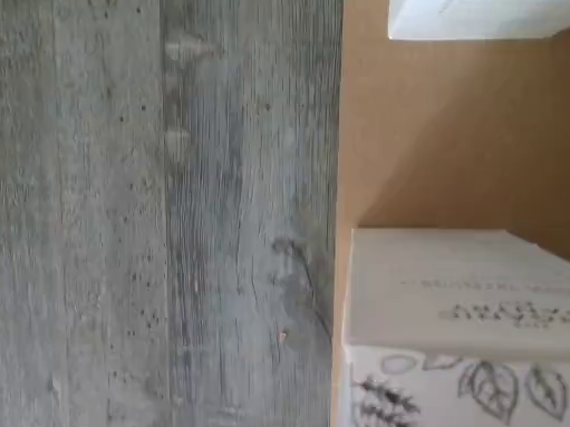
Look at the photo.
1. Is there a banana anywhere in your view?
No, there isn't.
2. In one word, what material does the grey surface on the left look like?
Wood
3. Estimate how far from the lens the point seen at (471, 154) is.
about 11.0 inches
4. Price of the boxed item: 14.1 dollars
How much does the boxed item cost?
14.1 dollars
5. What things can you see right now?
A white box with printed leaves, part of another white object, a brown cardboard surface and a grey wood-grain surface.
